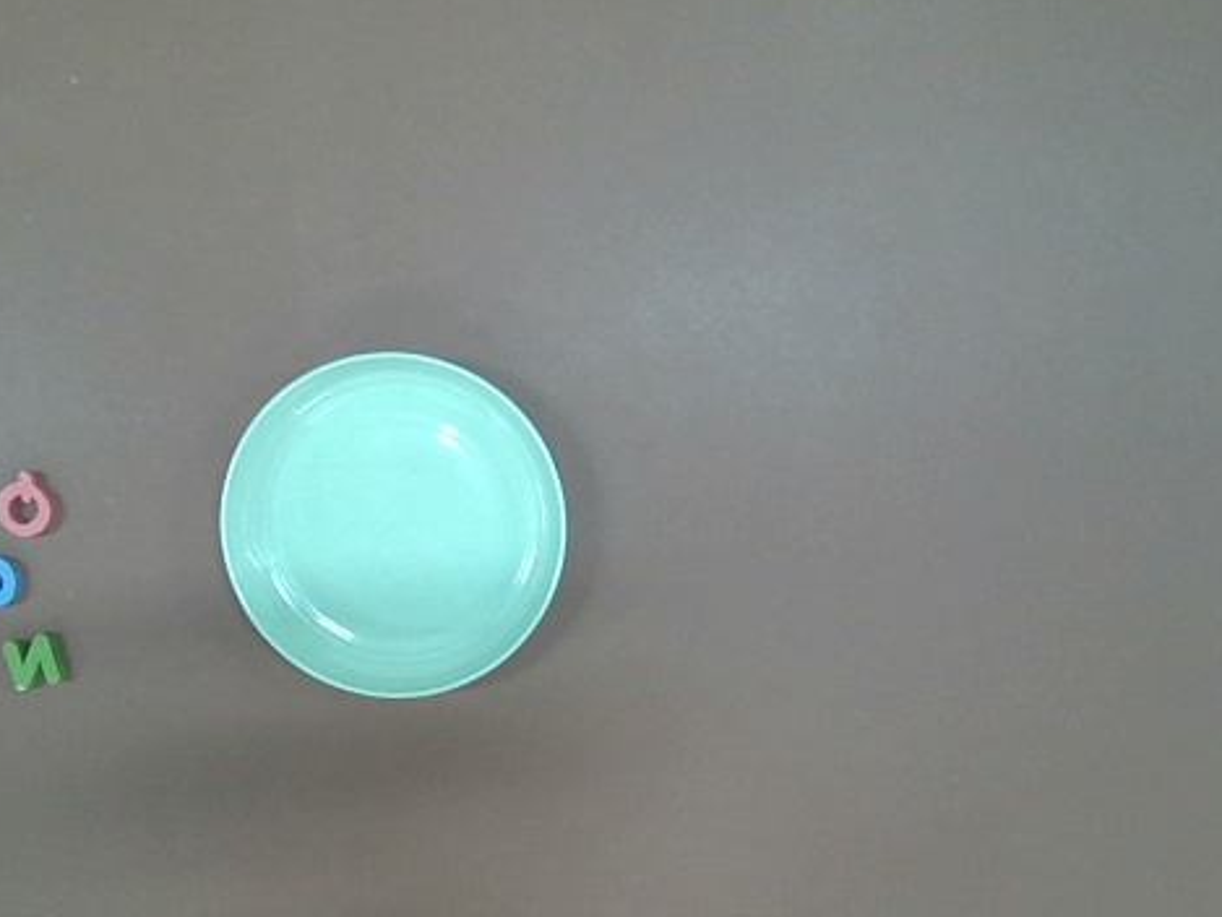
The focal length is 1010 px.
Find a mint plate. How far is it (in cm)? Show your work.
Pixel: (392, 530)
Edge pixels: (220, 524), (566, 524)
Size in the image = 566 - 220 = 346 px
Actual size ≈ 19.9 cm
Depth = focal length · actual size / size in the image = 1010 · 19.9 / 346 = 58.1 cm
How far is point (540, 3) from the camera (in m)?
0.558
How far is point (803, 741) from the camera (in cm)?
61.7
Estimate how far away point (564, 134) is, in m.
0.568
